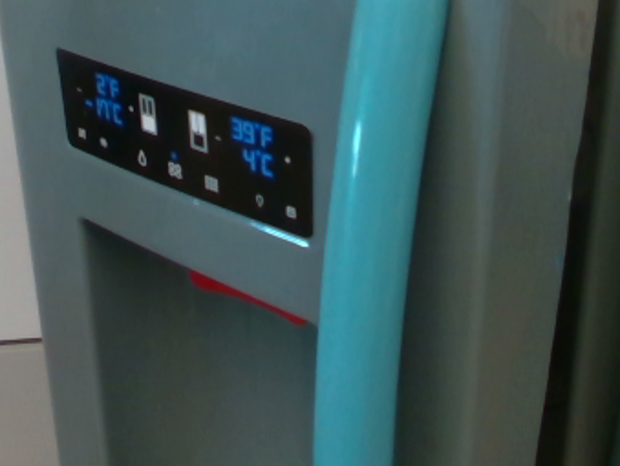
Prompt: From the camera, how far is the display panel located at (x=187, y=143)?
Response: It's roughly 11 inches from the lens.

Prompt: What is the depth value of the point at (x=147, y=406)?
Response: 14 inches from the camera.

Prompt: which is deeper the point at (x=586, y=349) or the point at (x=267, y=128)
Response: the point at (x=586, y=349)

